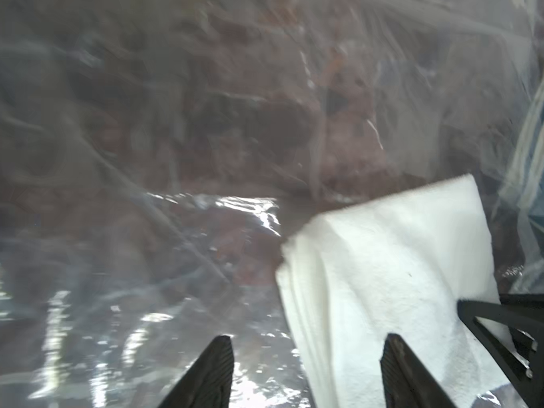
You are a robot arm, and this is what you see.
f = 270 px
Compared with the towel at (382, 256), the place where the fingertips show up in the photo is lower.
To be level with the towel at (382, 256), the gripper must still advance 10.1 centimeters.
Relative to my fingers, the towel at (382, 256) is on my right.
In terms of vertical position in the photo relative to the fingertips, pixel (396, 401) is further down.
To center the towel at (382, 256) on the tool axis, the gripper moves 5.7 centimeters right and 4.4 centimeters down.
